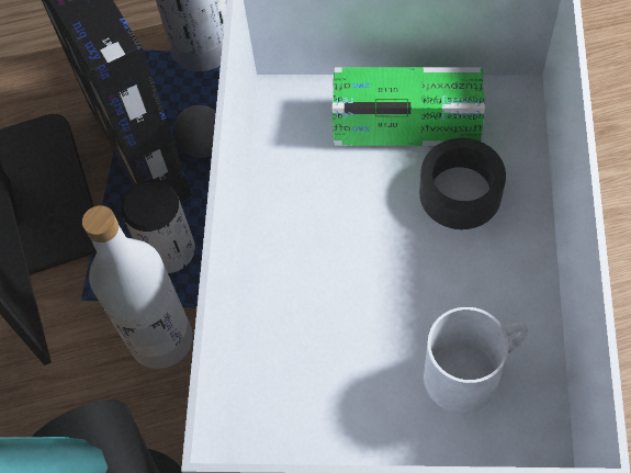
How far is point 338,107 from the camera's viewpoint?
4.094 feet

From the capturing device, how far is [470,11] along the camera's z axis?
1.24 meters

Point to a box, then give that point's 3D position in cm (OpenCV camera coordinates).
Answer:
(406, 105), at (11.2, -16.1, 124.3)

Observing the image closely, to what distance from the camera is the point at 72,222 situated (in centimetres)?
127.8

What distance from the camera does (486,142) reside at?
4.286 feet

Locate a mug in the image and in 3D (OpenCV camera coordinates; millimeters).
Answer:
(468, 357), at (177, 140, 1171)

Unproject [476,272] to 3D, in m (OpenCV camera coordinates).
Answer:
(0.196, 0.044, 1.223)

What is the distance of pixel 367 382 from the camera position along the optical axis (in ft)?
3.83

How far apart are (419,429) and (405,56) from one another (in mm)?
491

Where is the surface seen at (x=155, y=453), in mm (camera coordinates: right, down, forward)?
(-175, 237, 1115)

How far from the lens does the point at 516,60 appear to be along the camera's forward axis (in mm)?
1324

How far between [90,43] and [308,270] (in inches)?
15.09

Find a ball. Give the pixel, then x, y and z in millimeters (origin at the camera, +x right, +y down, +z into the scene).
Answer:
(195,131), at (-149, -131, 1268)

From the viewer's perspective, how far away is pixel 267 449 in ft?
3.74

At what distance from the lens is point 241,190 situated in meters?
1.24

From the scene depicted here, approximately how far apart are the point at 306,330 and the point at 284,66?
0.37 metres

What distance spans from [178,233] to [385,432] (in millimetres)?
330
